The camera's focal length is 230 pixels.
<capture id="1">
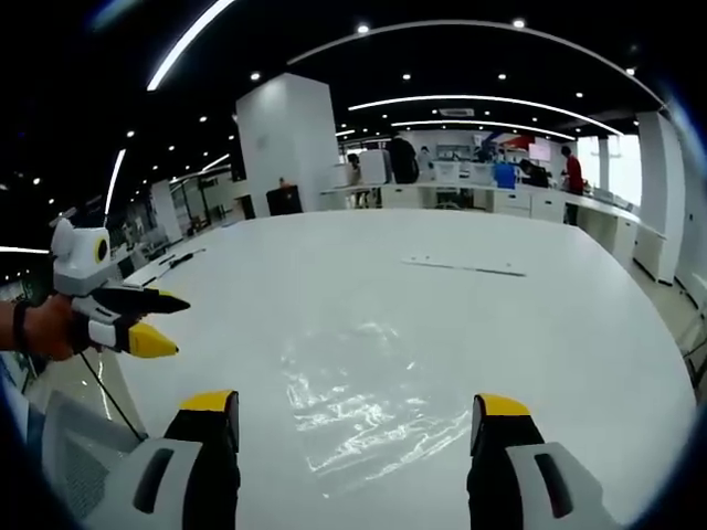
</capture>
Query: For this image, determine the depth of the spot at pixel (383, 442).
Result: 18.3 cm
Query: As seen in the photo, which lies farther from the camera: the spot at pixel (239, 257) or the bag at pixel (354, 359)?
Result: The spot at pixel (239, 257)
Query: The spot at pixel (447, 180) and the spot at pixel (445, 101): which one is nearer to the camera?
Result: The spot at pixel (447, 180)
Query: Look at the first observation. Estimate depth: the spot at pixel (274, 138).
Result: 235.1 cm
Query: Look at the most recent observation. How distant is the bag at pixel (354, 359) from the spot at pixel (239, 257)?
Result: 64.0 cm
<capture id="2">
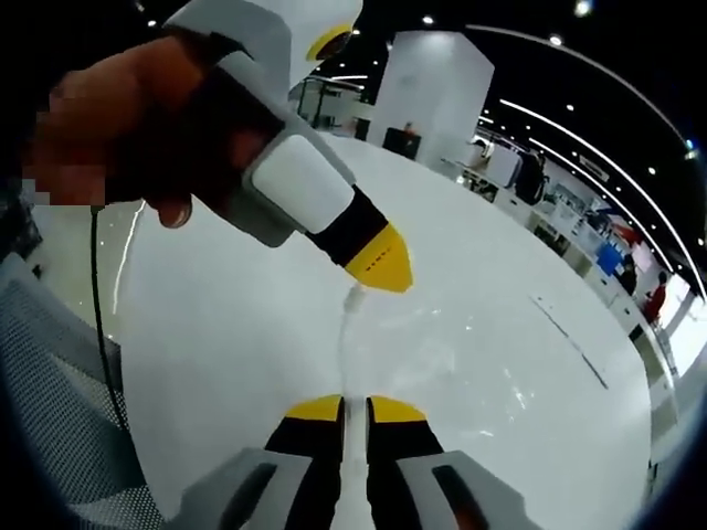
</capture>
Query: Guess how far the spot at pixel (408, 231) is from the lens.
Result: 41.3 cm
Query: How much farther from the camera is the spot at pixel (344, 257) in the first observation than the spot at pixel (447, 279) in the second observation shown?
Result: 27.3 cm
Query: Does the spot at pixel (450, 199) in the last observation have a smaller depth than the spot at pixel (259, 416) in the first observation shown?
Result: No
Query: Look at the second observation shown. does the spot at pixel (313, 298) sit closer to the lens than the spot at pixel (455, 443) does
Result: No
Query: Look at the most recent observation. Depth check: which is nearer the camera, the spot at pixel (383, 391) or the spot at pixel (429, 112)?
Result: The spot at pixel (383, 391)
